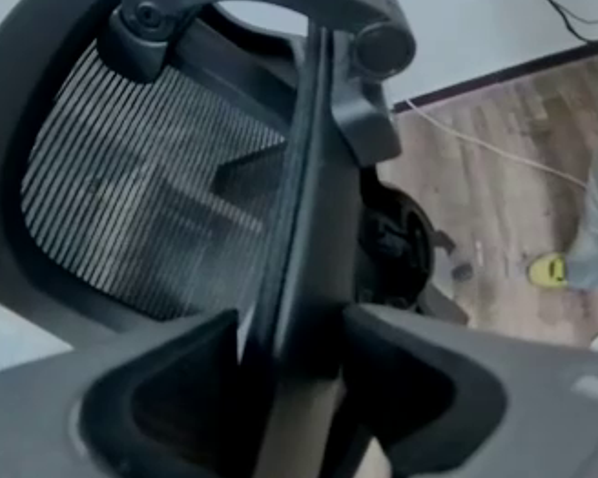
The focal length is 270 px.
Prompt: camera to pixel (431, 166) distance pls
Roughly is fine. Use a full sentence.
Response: The depth at pixel (431, 166) is 107 cm.

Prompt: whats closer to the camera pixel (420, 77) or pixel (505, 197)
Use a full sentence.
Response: Of the two, pixel (420, 77) and pixel (505, 197), the one nearest the camera is pixel (505, 197).

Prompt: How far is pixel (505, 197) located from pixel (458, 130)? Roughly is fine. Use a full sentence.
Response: distance from pixel (505, 197) to pixel (458, 130) is roughly 36 cm

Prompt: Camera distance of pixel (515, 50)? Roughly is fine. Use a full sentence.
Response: Pixel (515, 50) sits 82 cm from the camera.

